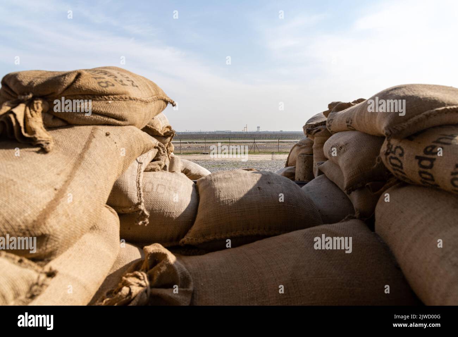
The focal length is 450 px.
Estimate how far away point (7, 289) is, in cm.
94.7
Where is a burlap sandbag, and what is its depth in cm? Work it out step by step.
Pixel: (301, 271)
Endpoints: (189, 273), (398, 269)
Size in the image = sqrt((398 - 189)**2 + (273 - 269)**2) = 209 px
Real size ~ 50.0 cm
Depth = focal length * real size / size in the image = 450 * 50.0 / 209 = 107.7 cm
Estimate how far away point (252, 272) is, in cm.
109.0
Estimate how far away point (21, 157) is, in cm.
103.1
